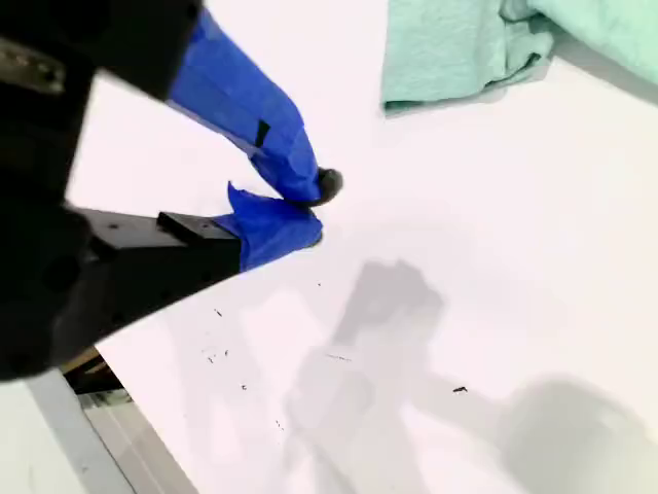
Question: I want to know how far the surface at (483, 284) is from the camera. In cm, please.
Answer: 13.5 centimetres

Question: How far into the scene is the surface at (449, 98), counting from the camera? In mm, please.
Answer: 145 millimetres

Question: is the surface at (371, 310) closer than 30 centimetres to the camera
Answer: yes

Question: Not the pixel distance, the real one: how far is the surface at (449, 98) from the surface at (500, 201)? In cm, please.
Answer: 4.2 centimetres

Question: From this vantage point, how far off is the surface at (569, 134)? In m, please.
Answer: 0.123 metres

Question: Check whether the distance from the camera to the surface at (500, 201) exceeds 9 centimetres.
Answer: yes

